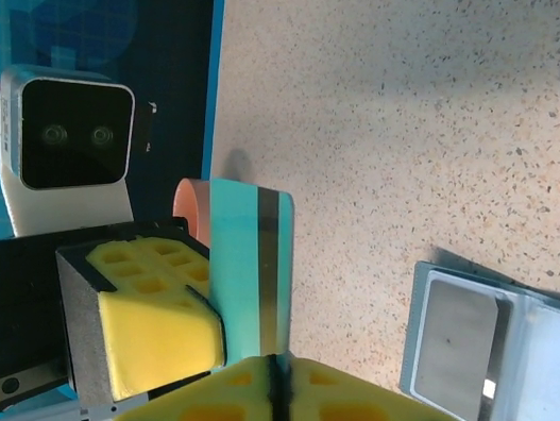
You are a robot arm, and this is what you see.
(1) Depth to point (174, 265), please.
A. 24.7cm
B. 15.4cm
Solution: B. 15.4cm
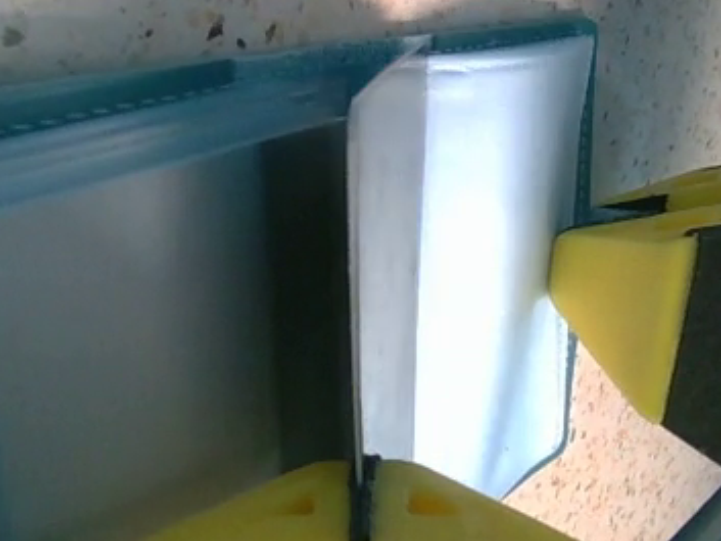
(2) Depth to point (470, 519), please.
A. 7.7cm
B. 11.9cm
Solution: A. 7.7cm
